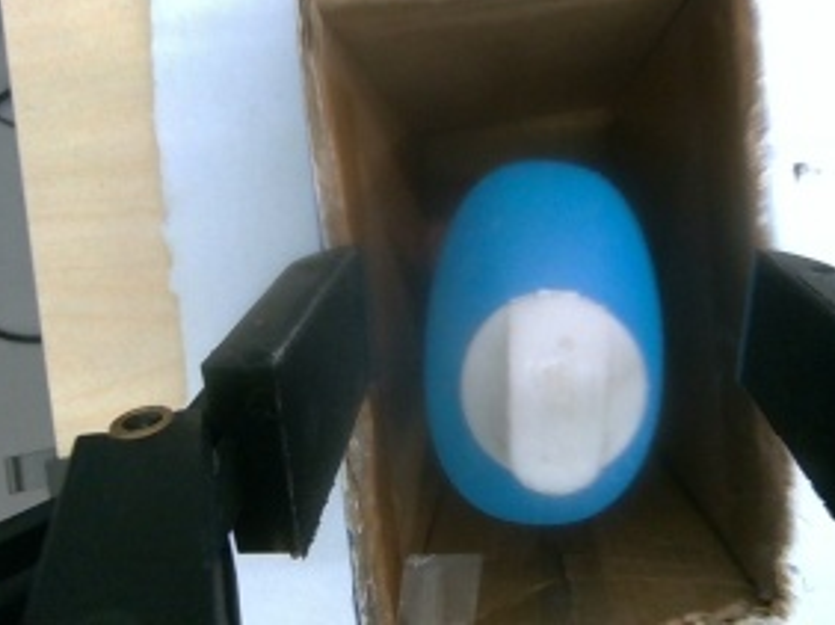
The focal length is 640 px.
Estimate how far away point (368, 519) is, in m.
0.142
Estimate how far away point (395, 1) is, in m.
0.138
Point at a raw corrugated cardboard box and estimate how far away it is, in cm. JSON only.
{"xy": [519, 37], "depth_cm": 17.0}
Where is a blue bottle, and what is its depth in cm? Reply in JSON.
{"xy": [543, 342], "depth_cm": 11.3}
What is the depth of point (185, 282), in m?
0.307
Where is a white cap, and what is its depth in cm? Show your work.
Location: (552, 380)
Opposite edges: (488, 453), (618, 323)
Apparent size = sqrt((618 - 488)**2 + (453 - 323)**2) = 184 px
Actual size ~ 3.3 cm
Depth = focal length * actual size / apparent size = 640 * 3.3 / 184 = 11.5 cm
